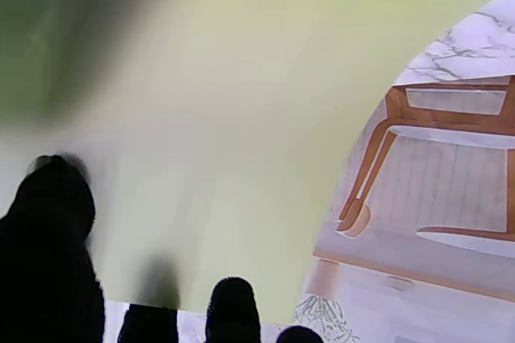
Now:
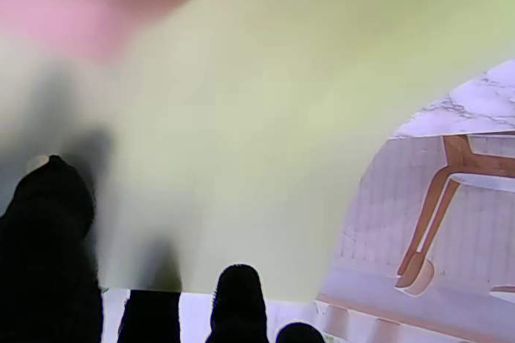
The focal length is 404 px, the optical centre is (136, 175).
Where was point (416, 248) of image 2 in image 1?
[356, 195]
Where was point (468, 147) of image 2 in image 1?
[406, 101]
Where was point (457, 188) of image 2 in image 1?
[394, 139]
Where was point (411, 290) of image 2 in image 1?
[349, 233]
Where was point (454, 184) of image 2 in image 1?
[392, 135]
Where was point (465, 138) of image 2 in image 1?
[403, 92]
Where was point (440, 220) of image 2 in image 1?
[378, 169]
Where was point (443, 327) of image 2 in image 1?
[375, 264]
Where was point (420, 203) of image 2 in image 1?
[362, 154]
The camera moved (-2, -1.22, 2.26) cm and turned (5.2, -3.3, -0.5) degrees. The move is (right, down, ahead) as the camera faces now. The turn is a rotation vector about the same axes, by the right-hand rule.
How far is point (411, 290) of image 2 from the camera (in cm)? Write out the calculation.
In image 1: (349, 233)
Lens distortion: small
With the camera's turn undone = (349, 233) rotated by (-5.2, 3.3, 0.5) degrees = (383, 276)
Disparity in x = 383 - 411 = -28 px
Pixels from centre = 383 - 136 = 247 px
Depth = (focal length · move right - pixels from centre · move ahead) / disparity = (404 · (-2) - 247 · 2.26) / (-28) = (-808 - 558.22) / (-28) = -1366.22 / (-28) = 48.8 cm
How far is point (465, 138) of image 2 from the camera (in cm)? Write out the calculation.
In image 1: (403, 92)
Lens distortion: small
With the camera's turn undone = (403, 92) rotated by (-5.2, 3.3, 0.5) degrees = (434, 130)
Disparity in x = 434 - 465 = -31 px
Pixels from centre = 434 - 136 = 298 px
Depth = (focal length · move right - pixels from centre · move ahead) / disparity = (404 · (-2) - 298 · 2.26) / (-31) = (-808 - 673.48) / (-31) = -1481.48 / (-31) = 47.8 cm
